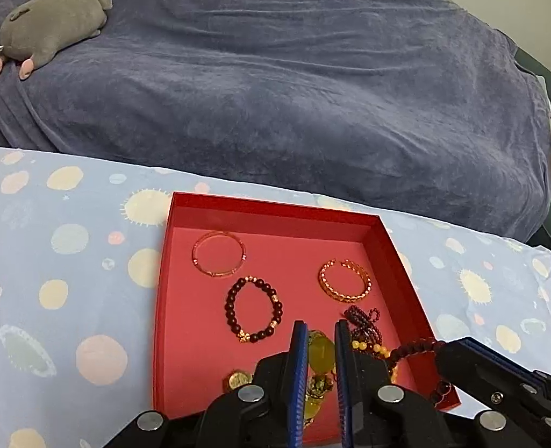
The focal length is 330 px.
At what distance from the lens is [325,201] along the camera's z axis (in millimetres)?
468

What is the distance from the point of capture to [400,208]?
3.119 ft

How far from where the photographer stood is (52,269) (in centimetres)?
27.7

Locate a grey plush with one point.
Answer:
(50, 26)

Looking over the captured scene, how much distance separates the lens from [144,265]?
1.030 ft

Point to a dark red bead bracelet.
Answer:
(419, 349)

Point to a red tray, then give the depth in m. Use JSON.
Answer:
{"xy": [265, 208], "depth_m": 0.356}

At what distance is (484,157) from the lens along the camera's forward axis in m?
0.95

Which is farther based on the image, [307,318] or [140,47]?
[140,47]

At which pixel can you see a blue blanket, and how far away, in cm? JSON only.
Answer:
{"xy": [265, 55], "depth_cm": 100.7}

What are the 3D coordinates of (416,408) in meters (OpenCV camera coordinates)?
(0.032, 0.043, 0.063)

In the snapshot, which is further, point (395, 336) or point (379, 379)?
point (395, 336)

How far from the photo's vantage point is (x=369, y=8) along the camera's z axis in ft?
3.39

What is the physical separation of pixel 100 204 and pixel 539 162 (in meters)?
1.46

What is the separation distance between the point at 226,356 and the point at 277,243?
5.96 inches

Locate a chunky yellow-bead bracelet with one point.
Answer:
(321, 356)

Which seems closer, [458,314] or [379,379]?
[379,379]

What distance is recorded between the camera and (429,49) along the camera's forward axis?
1.07 m

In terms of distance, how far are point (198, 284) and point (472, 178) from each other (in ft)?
3.09

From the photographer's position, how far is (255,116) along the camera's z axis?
0.79 meters

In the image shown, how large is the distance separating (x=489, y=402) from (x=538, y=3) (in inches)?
86.28

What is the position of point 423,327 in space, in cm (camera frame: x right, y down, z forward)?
(13.9, 9.8, 28.0)
